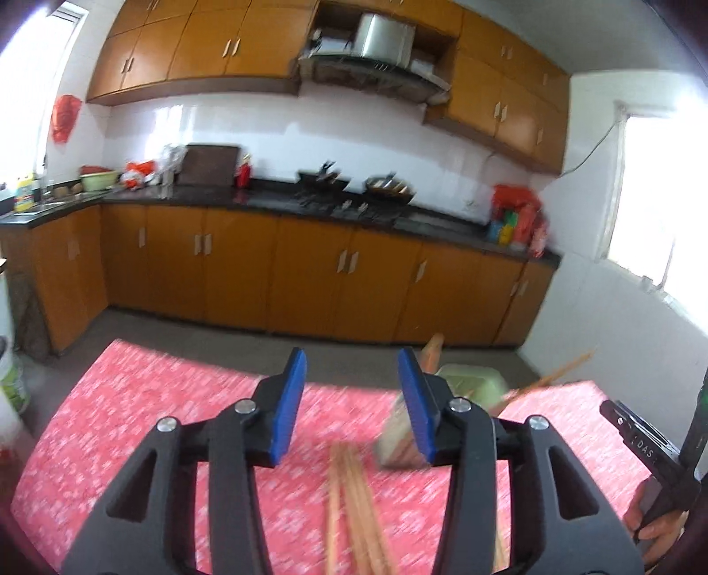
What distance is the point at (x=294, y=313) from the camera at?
I'd say 1.46 m.

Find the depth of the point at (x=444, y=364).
Its depth is about 1.62 m.

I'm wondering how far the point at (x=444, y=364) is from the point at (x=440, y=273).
Close to 0.59 m.

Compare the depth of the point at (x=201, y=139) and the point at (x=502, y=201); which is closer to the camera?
The point at (x=201, y=139).

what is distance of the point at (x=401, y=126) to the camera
It's 1.62 m away.

